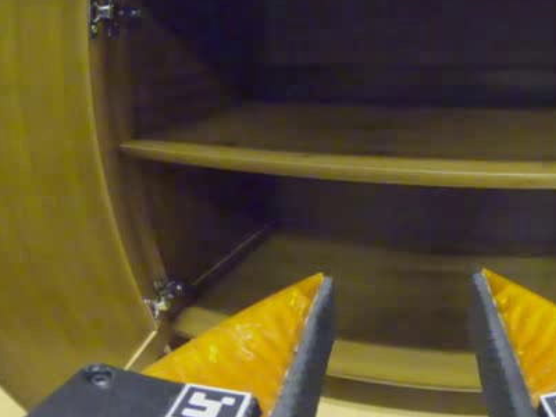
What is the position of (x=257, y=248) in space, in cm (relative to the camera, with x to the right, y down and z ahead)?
(-3.6, 7.7, 76.1)

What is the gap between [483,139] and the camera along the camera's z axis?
0.377m

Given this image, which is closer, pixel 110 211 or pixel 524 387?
pixel 524 387

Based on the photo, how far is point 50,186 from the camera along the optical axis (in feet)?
1.261

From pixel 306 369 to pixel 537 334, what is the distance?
6.3 centimetres

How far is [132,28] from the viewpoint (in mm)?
439

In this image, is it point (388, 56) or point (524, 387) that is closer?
point (524, 387)

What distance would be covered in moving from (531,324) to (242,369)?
0.080 m

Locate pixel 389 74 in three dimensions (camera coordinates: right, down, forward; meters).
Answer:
(0.153, -0.210, 0.574)

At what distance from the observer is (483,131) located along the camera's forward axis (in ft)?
1.341

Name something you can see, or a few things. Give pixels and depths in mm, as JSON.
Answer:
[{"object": "bare inner shelf", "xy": [412, 145], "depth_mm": 384}]

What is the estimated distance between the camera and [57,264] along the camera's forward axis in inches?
15.78

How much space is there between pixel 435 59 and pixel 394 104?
0.093 metres

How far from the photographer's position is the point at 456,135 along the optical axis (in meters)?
0.401

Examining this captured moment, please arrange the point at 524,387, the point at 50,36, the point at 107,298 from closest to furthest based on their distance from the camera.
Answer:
the point at 524,387 → the point at 50,36 → the point at 107,298

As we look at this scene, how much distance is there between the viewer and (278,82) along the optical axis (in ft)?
2.128

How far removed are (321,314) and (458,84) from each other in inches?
20.15

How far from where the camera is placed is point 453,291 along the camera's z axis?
0.576 m
